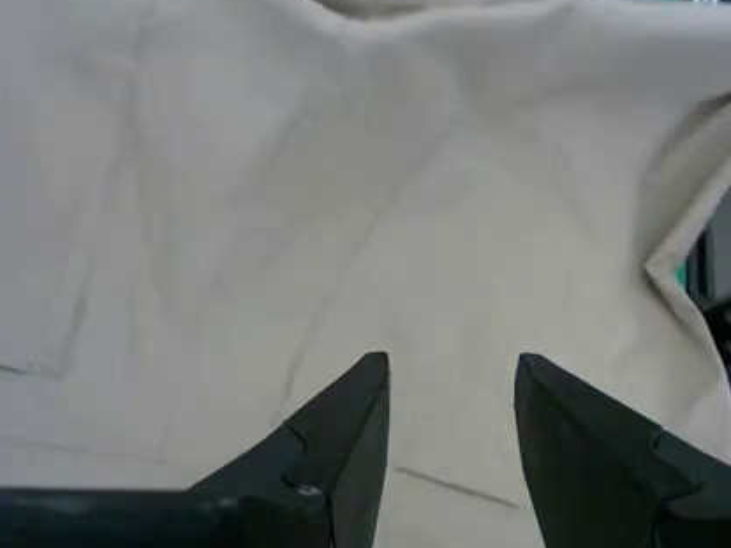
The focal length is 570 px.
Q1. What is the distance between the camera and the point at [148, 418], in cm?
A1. about 22.0cm

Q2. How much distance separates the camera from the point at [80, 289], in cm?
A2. about 23.4cm

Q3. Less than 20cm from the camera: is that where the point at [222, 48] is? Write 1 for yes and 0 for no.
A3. 0

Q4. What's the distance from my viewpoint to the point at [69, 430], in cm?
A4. about 21.1cm

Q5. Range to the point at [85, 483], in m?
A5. about 0.205m

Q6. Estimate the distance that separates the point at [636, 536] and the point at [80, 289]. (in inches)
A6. about 9.0in

